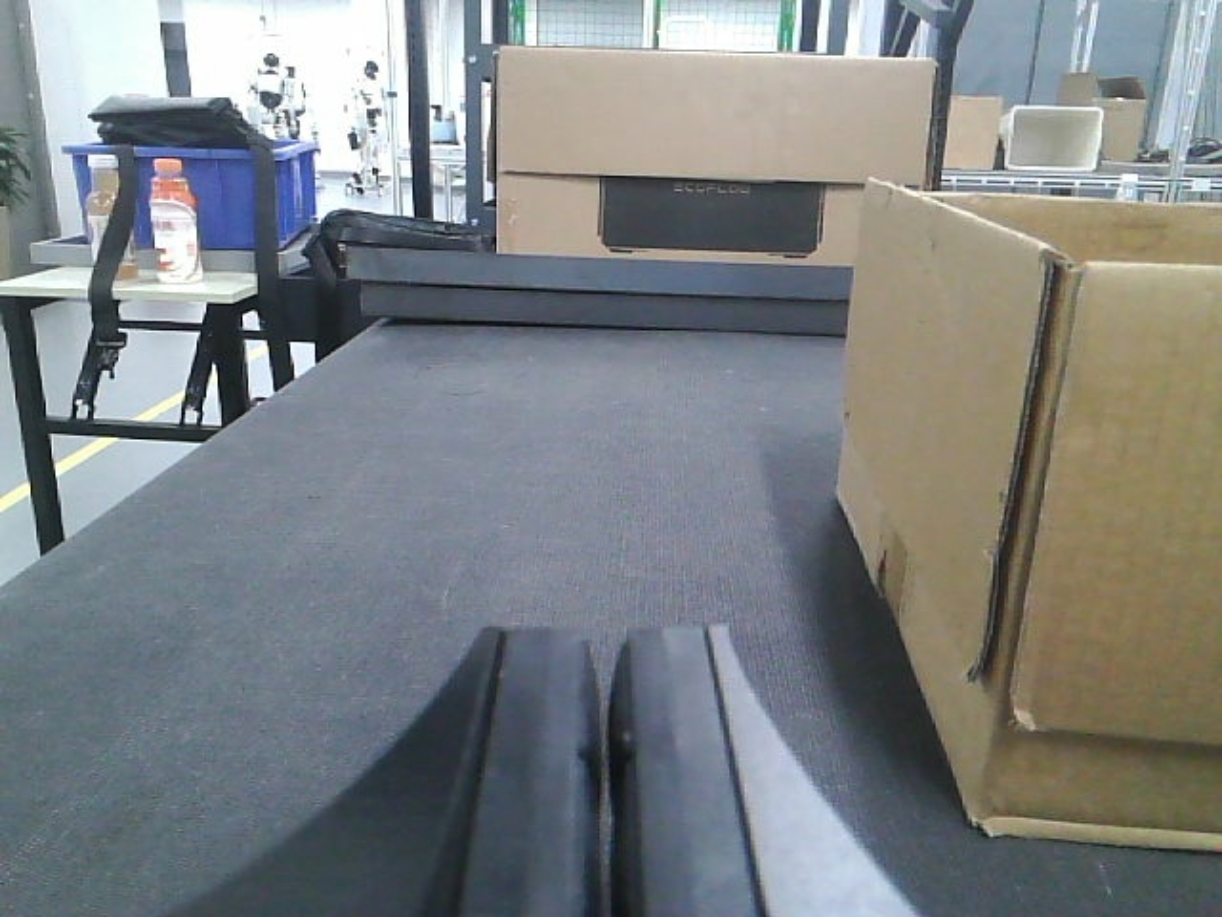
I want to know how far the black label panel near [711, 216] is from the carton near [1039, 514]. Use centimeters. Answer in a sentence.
It comes to 75.8 centimetres.
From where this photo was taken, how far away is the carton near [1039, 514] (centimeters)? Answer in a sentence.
The camera is 27.8 centimetres from the carton near [1039, 514].
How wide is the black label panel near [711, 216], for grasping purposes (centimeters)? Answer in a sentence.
It measures about 7.1 centimetres.
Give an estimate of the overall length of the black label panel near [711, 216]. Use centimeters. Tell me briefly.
close to 23.2 centimetres
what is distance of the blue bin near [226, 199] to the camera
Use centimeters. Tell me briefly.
Maybe 138.8 centimetres.
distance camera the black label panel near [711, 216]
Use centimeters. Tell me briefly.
Roughly 99.7 centimetres.
